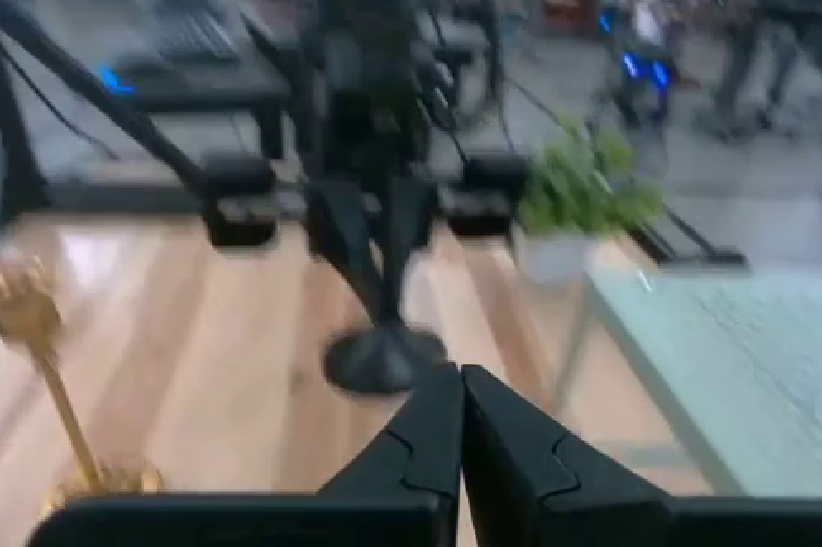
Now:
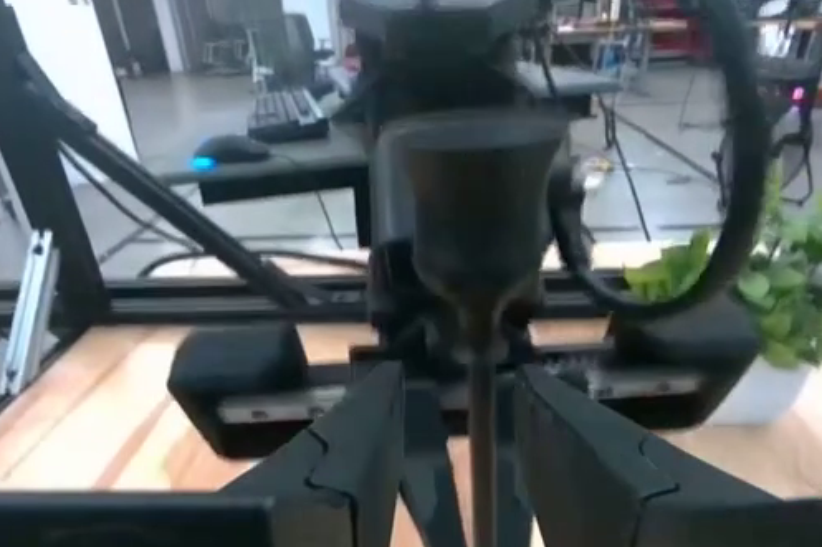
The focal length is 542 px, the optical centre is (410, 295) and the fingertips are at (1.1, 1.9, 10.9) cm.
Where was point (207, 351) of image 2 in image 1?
[219, 158]
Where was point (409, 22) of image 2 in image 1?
out of view
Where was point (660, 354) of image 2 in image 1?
[482, 175]
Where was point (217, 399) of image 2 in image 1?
[217, 199]
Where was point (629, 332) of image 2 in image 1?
[468, 165]
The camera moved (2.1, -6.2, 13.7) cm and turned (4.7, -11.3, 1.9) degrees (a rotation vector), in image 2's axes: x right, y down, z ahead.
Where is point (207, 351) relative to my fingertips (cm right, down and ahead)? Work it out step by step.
Same point in image 1: (219, 158)
Lens distortion: small
With the camera's turn undone = (219, 158) rotated by (-4.7, 11.3, -1.9) degrees = (331, 214)
Parallax in y = 214 - 351 = -137 px
Pixels from centre = 214 - 295 = -81 px
Depth = (focal length · move down - pixels from centre · move ahead) / parallax = (542 · (-6.2) - (-81) · 13.7) / (-137) = (-3360.4 - (-1109.7)) / (-137) = -2250.7 / (-137) = 16.4 cm
Right of the camera = (x - centre x) · depth / focal length = (207 - 410) · 16.4 / 542 = -6.1 cm
Down from the camera = (y - centre y) · depth / focal length = (351 - 295) · 16.4 / 542 = 1.7 cm
Offset = (right, down, depth) - fingertips = (-6.1, 1.7, 16.4) - (1.1, 1.9, 10.9) = (-7.2, -0.2, 5.5) cm
Would closing now pinch that exact spot? no
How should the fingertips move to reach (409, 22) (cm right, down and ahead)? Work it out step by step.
Same point in image 1: out of view, so can't triangulate
Estimated depth ≈ 16.4 cm
Right of the camera = (x - centre x) · depth / focal length = (409 - 410) · 16.4 / 542 = 0.0 cm
Down from the camera = (y - centre y) · depth / focal length = (22 - 295) · 16.4 / 542 = -8.3 cm
Offset = (right, down, depth) - fingertips = (0.0, -8.3, 16.4) - (1.1, 1.9, 10.9) = (-1.1, -10.2, 5.5) cm
Would closing now pinch that exact spot? no
